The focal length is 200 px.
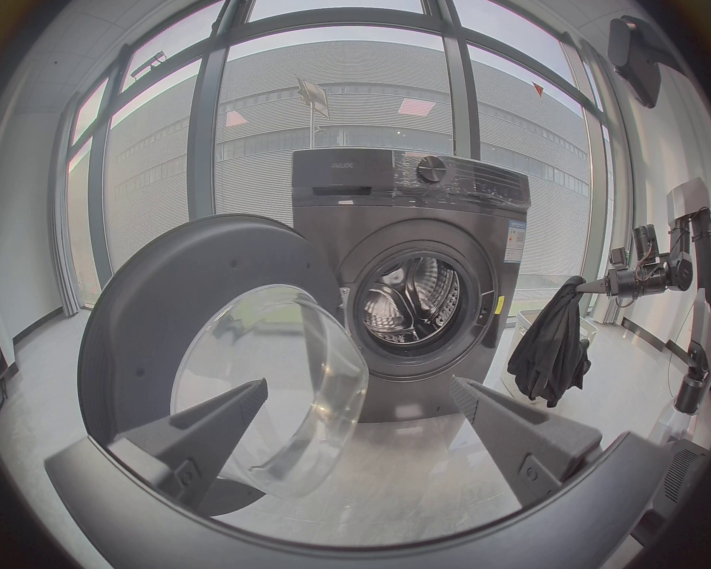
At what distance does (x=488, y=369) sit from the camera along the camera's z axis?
560 mm

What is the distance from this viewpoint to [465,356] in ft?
1.739

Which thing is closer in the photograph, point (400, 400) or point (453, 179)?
point (453, 179)

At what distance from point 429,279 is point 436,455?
662 millimetres

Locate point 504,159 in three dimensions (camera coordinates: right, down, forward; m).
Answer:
(0.885, -0.737, 0.851)

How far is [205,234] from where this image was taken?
16.9 cm

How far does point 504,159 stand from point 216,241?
1412mm

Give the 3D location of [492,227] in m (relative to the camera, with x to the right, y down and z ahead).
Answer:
(0.332, -0.139, 0.405)

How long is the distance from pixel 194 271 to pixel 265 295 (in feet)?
0.309

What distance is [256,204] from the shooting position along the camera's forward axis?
1.014 meters

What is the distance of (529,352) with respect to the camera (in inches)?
15.55

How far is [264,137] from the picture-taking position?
88.6 cm

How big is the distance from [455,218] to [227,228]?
435mm

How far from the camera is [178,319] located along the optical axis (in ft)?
0.486

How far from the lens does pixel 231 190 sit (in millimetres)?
975

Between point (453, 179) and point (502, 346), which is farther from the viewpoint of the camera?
point (502, 346)

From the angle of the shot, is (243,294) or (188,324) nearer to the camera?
(188,324)

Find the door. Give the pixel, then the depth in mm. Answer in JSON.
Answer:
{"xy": [181, 310], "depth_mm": 151}
